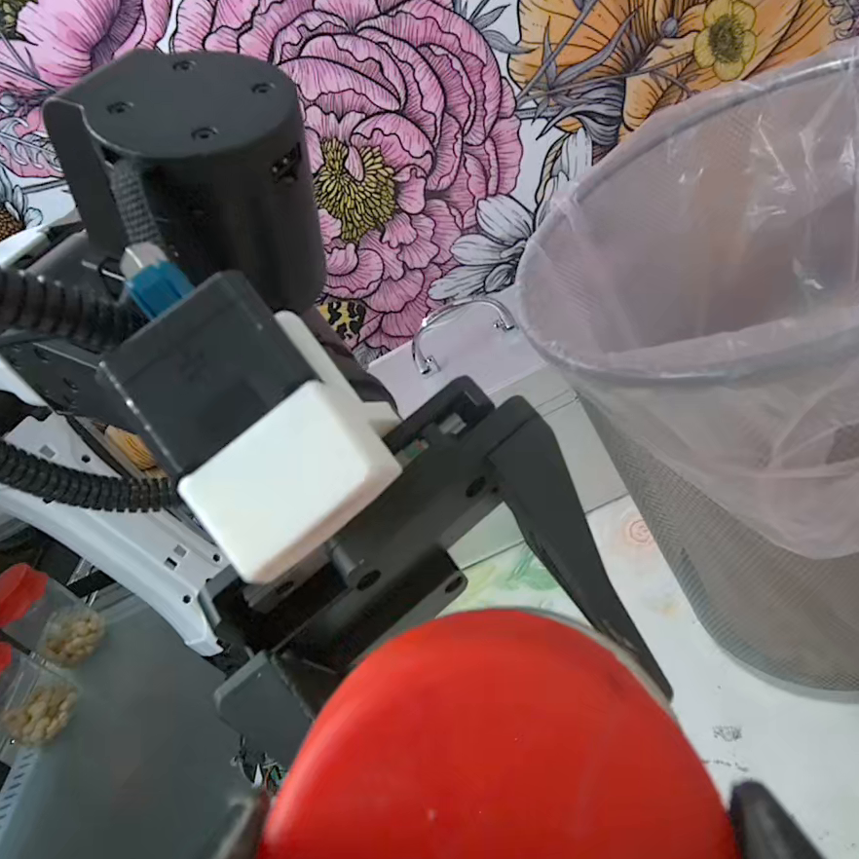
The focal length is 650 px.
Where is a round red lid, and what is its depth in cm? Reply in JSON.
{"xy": [499, 842], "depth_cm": 7.5}
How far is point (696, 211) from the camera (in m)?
0.427
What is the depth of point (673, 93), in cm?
61.7
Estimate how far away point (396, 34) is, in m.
0.570
